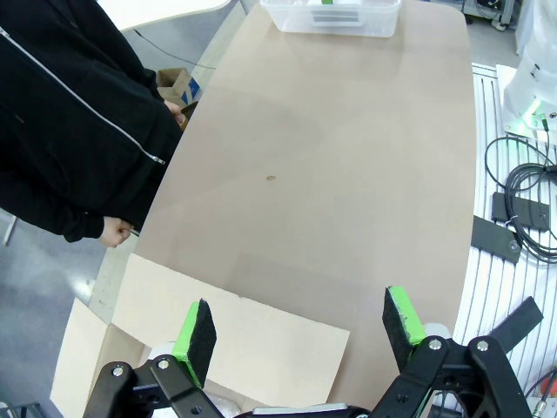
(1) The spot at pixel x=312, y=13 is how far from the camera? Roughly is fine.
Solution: About 61 centimetres.
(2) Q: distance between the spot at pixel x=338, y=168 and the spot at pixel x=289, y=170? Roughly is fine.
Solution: About 9 centimetres.
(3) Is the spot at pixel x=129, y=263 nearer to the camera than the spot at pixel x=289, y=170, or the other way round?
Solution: The spot at pixel x=129, y=263.
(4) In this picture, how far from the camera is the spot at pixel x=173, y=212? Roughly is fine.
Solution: About 60 centimetres.
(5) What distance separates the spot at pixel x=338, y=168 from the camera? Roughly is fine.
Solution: About 54 centimetres.
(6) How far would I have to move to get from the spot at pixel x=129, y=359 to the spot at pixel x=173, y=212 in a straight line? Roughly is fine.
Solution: About 30 centimetres.
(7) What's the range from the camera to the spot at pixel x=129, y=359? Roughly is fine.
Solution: About 48 centimetres.
